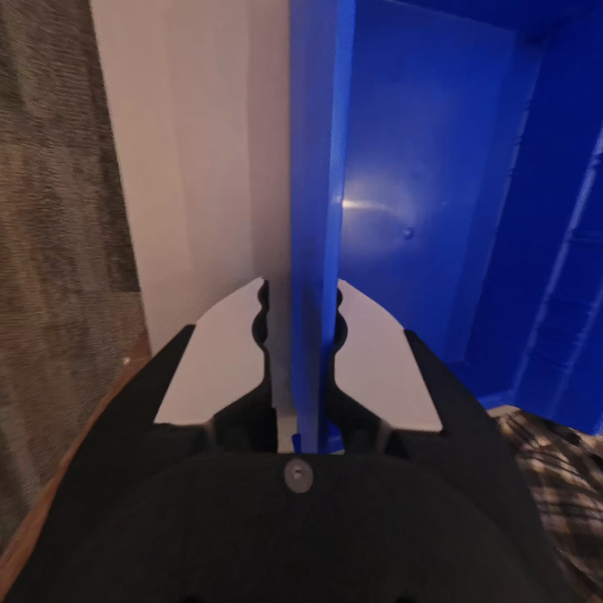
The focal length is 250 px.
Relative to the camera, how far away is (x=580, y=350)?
179mm

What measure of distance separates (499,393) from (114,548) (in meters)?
0.275

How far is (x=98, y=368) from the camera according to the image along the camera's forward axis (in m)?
0.873

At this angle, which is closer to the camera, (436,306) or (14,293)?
(436,306)

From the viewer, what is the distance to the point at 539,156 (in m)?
0.188

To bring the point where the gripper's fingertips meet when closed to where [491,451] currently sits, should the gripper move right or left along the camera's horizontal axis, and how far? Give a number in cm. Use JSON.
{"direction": "right", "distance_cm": 4.4}

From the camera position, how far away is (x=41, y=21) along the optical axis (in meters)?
0.597

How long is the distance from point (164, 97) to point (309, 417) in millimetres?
183

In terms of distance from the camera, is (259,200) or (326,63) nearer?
(326,63)

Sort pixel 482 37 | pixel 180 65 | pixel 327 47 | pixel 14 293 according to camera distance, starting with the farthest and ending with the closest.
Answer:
pixel 14 293 > pixel 482 37 > pixel 180 65 > pixel 327 47

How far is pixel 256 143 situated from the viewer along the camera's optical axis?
150 mm

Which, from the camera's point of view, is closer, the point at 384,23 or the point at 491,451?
the point at 491,451

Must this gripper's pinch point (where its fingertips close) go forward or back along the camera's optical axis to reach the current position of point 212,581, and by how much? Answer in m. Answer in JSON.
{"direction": "back", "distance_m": 0.106}

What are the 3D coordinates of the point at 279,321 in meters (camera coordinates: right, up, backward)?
(-0.017, -0.015, -0.191)

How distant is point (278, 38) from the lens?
0.138 m

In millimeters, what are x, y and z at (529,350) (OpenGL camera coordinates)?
(187, -40, -207)

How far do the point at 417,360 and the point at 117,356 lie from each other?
1.058m

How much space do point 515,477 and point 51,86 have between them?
1059 mm

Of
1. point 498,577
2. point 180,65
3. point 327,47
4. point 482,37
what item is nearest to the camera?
point 498,577

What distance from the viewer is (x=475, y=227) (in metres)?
0.213

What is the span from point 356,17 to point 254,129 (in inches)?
3.34

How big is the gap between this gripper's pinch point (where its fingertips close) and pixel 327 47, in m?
0.095

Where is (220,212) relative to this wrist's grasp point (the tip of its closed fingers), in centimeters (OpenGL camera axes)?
(-4.9, 4.6, -1.3)

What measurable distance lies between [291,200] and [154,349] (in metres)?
0.134

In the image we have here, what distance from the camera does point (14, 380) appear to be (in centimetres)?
81.4

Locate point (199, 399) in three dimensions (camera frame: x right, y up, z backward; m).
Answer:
(-0.027, -0.026, -0.067)

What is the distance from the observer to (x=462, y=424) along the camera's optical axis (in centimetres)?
6.3
